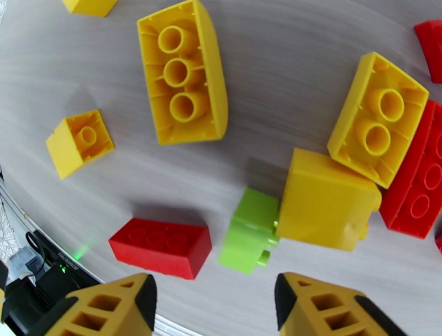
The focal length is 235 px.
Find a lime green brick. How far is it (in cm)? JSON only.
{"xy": [249, 230], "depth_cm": 9.9}
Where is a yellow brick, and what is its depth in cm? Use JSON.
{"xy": [326, 207], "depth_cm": 8.4}
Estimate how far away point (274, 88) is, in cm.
10.3
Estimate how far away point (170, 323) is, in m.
0.219
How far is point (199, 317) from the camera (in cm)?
19.1
